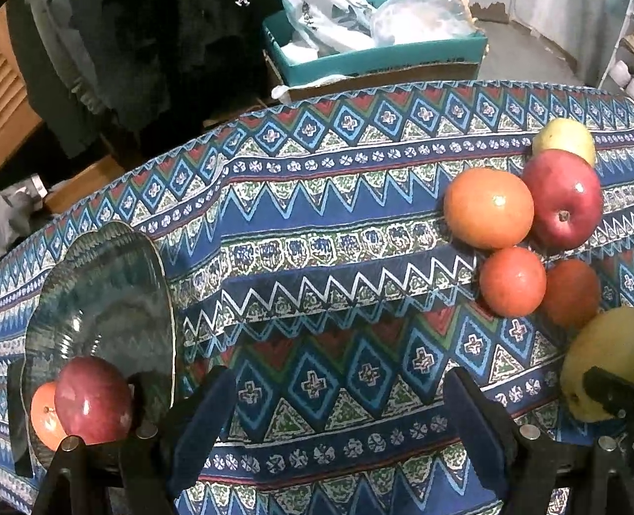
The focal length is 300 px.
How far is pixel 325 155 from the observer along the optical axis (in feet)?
0.804

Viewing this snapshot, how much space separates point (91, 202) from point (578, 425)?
512mm

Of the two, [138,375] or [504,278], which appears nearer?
[504,278]

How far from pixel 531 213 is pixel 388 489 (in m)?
0.192

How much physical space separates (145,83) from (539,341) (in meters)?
0.615

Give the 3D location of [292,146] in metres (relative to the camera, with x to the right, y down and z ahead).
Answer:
(-0.022, -0.096, 0.251)

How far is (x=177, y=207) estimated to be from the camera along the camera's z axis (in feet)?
0.864

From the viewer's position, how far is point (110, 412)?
0.502 feet

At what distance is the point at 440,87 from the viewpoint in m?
0.254

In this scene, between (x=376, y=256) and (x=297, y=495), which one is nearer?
(x=297, y=495)

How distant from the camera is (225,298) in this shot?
18.3 cm

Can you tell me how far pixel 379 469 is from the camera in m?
0.137

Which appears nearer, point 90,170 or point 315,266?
point 315,266

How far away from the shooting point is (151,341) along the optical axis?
0.209 m

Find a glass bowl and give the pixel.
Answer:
(108,299)

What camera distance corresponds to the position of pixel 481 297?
18.5cm

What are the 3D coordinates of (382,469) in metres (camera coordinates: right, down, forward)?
(0.035, 0.118, 0.136)

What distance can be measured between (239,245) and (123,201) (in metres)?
0.186
